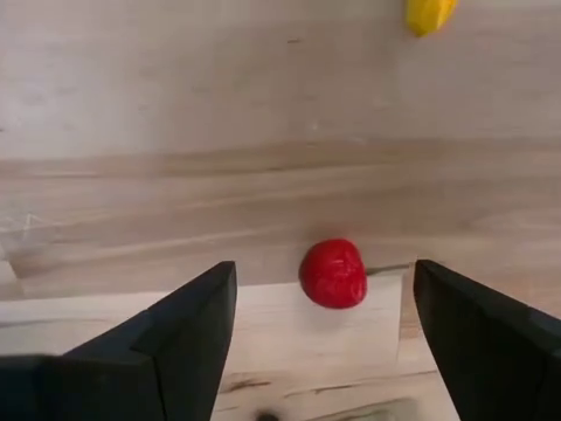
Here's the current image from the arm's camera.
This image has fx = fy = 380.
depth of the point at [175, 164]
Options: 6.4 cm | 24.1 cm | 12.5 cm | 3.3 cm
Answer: 12.5 cm
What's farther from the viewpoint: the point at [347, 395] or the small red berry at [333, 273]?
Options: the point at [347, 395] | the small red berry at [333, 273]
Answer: the point at [347, 395]
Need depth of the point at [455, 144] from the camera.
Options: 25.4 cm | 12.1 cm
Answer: 12.1 cm
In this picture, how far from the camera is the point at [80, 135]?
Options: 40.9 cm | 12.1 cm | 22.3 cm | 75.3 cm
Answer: 12.1 cm
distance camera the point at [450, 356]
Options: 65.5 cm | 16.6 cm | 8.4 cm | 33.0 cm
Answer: 8.4 cm
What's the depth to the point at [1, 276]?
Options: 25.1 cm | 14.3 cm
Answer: 14.3 cm
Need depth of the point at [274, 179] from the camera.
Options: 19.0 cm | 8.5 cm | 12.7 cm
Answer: 12.7 cm
